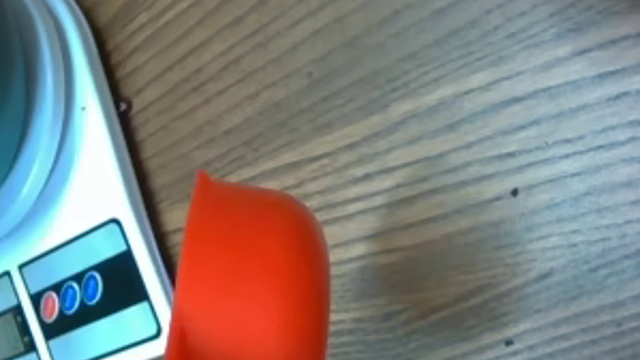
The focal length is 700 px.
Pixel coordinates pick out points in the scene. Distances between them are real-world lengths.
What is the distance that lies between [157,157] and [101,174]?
0.091 feet

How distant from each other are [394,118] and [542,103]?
1.97 inches

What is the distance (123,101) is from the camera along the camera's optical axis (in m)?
0.323

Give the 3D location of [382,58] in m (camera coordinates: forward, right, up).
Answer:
(0.276, 0.022, 0.046)

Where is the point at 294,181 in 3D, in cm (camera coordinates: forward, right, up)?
(28.6, -1.2, -0.1)

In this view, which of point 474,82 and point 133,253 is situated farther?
point 133,253

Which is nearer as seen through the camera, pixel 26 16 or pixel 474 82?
pixel 474 82

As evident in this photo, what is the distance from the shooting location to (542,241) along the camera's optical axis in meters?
0.250

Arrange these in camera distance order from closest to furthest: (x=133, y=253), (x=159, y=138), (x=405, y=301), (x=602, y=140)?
(x=602, y=140)
(x=405, y=301)
(x=133, y=253)
(x=159, y=138)

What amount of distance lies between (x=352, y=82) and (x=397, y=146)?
0.031m

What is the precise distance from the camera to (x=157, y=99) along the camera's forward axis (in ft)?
1.034

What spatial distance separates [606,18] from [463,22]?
0.147ft

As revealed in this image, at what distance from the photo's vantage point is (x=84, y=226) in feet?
0.985

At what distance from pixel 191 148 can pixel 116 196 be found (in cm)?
3.9

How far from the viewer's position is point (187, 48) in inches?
12.23

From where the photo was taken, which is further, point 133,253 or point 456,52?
point 133,253

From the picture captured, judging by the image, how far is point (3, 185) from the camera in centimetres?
29.2

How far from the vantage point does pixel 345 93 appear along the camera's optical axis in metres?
0.281

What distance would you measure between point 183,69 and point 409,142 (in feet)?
0.357

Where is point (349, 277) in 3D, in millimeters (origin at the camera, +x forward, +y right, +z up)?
(275, 10, -38)

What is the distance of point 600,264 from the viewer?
243 millimetres

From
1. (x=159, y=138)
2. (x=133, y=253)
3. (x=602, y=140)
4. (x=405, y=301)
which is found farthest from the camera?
(x=159, y=138)

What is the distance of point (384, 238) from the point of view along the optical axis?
271 millimetres
